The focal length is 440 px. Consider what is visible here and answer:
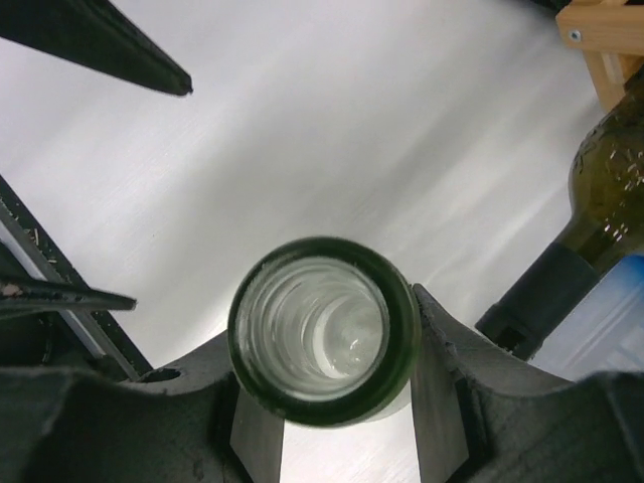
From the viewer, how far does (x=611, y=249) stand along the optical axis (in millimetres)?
189

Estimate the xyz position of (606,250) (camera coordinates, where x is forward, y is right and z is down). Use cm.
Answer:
(19.0, 13.1, 0.4)

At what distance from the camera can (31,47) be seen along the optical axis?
172 mm

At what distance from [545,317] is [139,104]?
1.289 feet

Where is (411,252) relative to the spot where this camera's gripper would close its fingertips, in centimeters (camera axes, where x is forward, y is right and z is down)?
(21.3, 6.5, -0.8)

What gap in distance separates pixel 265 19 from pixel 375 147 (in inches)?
6.40

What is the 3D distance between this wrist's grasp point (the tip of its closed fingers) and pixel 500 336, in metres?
0.093

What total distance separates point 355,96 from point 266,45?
0.098m

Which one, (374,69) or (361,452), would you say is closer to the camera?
(361,452)

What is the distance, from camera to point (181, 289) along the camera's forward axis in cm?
39.4

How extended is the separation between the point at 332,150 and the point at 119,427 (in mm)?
357

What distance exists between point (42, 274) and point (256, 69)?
0.270 metres

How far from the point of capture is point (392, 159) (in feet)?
1.225

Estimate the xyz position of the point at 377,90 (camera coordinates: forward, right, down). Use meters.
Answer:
(0.383, 0.050, -0.134)

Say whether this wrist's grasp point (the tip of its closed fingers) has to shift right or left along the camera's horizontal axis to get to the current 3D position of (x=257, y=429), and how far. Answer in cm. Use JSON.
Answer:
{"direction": "left", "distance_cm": 2.2}

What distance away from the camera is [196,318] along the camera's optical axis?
0.389 m

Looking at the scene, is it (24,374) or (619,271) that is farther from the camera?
(619,271)

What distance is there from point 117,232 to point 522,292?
1.159 ft

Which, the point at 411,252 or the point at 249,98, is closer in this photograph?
the point at 411,252

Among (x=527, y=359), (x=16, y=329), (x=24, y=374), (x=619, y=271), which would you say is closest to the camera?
(x=24, y=374)

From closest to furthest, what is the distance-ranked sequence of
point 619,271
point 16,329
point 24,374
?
1. point 24,374
2. point 619,271
3. point 16,329

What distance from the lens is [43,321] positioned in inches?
15.46

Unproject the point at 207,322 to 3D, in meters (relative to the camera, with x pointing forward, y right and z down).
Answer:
(0.387, -0.098, 0.070)

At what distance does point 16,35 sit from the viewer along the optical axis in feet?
0.547

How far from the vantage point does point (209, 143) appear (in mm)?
405

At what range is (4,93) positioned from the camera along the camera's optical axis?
449mm

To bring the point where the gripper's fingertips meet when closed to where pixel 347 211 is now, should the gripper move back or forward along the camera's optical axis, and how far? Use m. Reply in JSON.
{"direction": "forward", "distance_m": 0.226}
